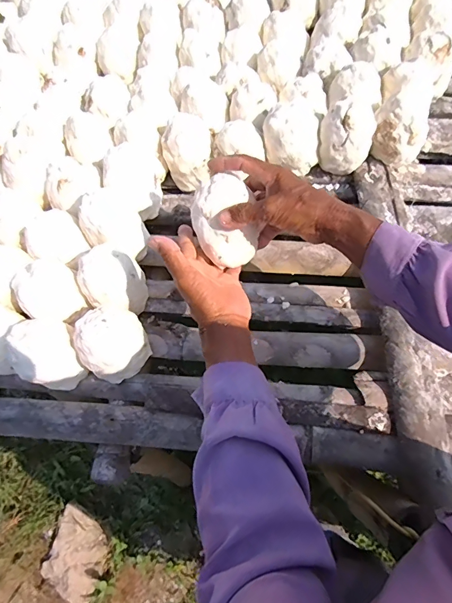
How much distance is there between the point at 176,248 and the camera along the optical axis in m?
0.42

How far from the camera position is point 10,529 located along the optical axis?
1.06 metres

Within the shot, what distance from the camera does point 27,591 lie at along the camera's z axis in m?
1.02

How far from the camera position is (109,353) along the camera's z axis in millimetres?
471

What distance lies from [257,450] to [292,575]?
9.3cm

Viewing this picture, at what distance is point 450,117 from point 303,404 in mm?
565

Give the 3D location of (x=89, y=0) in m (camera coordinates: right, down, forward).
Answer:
(-0.258, -0.571, 0.755)

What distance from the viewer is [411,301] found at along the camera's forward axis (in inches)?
14.73

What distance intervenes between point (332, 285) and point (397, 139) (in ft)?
0.75

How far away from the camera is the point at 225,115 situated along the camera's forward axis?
648 mm

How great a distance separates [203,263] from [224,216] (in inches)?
2.75

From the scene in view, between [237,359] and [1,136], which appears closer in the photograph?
[237,359]

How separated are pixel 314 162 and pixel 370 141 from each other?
0.08 metres

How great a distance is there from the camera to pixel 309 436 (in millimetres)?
468

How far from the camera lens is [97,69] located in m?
0.73

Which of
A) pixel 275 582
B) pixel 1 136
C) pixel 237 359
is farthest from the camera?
pixel 1 136

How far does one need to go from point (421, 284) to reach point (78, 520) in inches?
42.87

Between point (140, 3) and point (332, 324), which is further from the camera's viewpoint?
point (140, 3)

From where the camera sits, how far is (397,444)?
45.8 cm

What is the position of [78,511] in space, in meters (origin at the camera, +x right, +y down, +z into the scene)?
(-0.398, 0.565, 1.071)

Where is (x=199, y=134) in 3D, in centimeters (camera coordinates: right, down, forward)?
(-4.1, -26.2, 62.4)

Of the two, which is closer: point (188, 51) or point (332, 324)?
point (332, 324)

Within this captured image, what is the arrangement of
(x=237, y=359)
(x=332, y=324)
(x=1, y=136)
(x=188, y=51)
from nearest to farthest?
1. (x=237, y=359)
2. (x=332, y=324)
3. (x=1, y=136)
4. (x=188, y=51)
